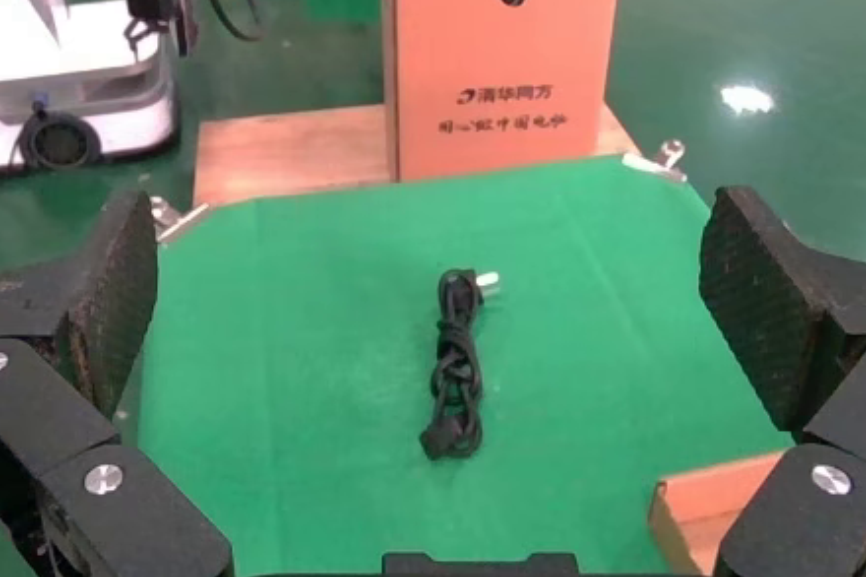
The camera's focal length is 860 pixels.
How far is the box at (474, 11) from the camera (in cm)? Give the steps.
Actual span ≈ 43.3 cm
Edges: (385, 15), (615, 6)
Span in pixels = sqrt((615 - 385)^2 + (15 - 6)^2) = 230 px
Distance = focal length * actual span / span in pixels = 860 * 43.3 / 230 = 161.9 cm
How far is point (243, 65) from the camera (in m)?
2.771
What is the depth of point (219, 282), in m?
0.868
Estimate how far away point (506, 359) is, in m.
0.766
